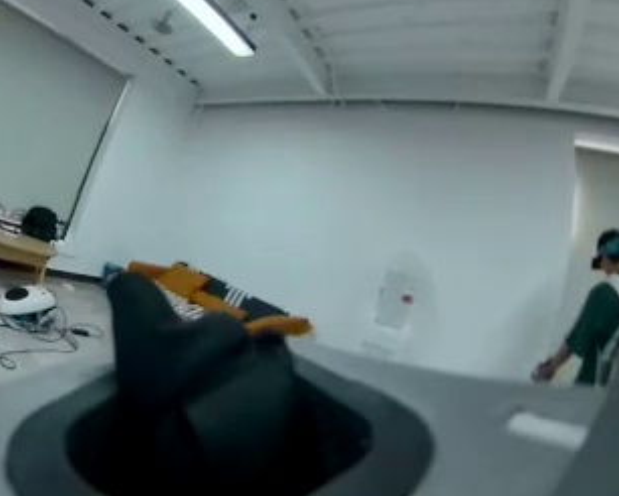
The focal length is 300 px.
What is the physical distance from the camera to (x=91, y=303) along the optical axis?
2.40m

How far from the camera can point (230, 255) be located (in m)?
2.97

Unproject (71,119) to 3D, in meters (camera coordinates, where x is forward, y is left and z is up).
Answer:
(2.296, 2.398, 1.296)

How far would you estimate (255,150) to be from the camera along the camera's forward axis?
121.07 inches

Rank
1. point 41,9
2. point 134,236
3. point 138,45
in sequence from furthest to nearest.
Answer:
point 134,236
point 138,45
point 41,9

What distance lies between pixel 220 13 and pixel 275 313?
2.37 meters

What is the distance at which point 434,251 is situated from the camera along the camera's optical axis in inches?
93.35

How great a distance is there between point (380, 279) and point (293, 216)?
923 mm

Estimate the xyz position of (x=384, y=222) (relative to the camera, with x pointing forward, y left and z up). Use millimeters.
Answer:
(2529, -594, 191)

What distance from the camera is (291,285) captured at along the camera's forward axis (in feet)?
8.91

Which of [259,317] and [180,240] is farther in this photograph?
[180,240]

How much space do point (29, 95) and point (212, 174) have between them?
2.17 meters

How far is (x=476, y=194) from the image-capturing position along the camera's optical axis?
2.31 meters

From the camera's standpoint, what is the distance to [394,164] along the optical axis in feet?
8.42

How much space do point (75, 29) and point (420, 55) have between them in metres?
3.26

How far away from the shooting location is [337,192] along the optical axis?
8.863ft

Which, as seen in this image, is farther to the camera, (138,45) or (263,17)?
(138,45)

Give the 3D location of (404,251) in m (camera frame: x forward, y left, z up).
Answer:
(2.446, -0.721, -0.031)

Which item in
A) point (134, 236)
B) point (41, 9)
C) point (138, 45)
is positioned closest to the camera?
point (41, 9)

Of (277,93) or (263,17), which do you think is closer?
(263,17)

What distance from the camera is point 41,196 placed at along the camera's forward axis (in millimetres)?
2265

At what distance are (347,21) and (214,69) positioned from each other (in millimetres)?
1719

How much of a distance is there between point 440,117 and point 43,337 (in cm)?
343.4
